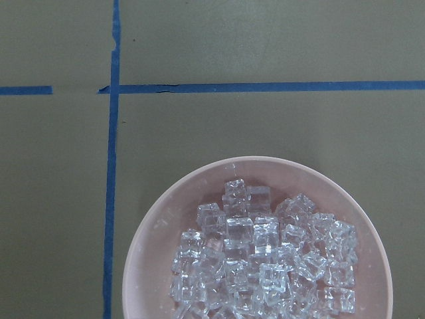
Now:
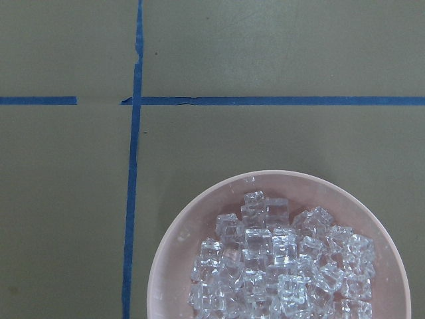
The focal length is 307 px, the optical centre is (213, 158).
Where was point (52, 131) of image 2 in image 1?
[27, 122]
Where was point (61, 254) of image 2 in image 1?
[39, 248]
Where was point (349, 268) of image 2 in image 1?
[331, 255]
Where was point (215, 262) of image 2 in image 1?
[196, 253]
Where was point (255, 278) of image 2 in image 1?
[237, 268]
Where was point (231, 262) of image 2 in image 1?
[212, 253]
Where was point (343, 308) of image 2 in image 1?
[326, 296]
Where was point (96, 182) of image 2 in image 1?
[74, 174]
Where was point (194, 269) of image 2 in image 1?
[176, 260]
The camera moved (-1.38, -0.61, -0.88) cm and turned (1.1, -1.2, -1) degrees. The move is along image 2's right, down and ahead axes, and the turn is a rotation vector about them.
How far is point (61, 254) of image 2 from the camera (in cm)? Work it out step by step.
In image 1: (39, 248)
Lens distortion: small
With the camera's turn undone = (39, 248) rotated by (-1.1, 1.2, 1) degrees = (45, 250)
Disparity in x = 45 - 61 = -16 px
Pixels from centre = 45 - 213 = -168 px
Depth = (focal length × move right - pixels from centre × move ahead) / disparity = (307 × (-1.38) - (-168) × (-0.88)) / (-16) = (-423.66 - 147.84) / (-16) = -571.5 / (-16) = 35.7 cm
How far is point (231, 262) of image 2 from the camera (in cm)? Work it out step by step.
In image 1: (212, 253)
Lens distortion: small
With the camera's turn undone = (212, 253) rotated by (-1.1, 1.2, 1) degrees = (217, 260)
Disparity in x = 217 - 231 = -14 px
Pixels from centre = 217 - 213 = 4 px
Depth = (focal length × move right - pixels from centre × move ahead) / disparity = (307 × (-1.38) - 4 × (-0.88)) / (-14) = (-423.66 - (-3.52)) / (-14) = -420.14 / (-14) = 30.0 cm
